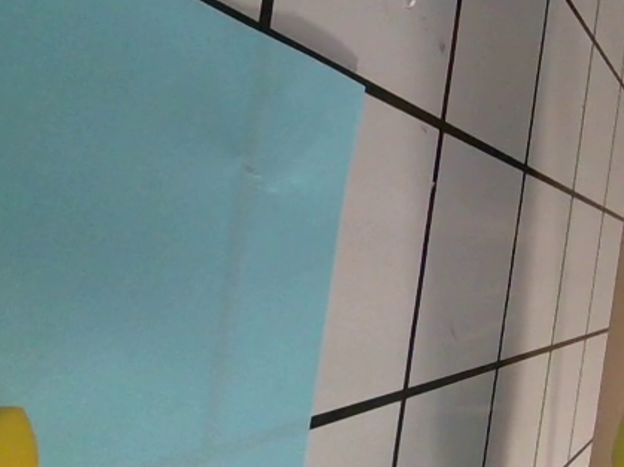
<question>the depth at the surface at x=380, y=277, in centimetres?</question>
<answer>Its depth is about 19.4 centimetres.</answer>
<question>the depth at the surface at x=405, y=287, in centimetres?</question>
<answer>Its depth is about 20.9 centimetres.</answer>
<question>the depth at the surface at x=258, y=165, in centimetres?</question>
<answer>Its depth is about 14.1 centimetres.</answer>
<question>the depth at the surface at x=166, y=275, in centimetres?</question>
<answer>Its depth is about 12.3 centimetres.</answer>
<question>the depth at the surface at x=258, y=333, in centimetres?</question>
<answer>Its depth is about 14.9 centimetres.</answer>
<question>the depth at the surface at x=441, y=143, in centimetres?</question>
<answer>Its depth is about 21.8 centimetres.</answer>
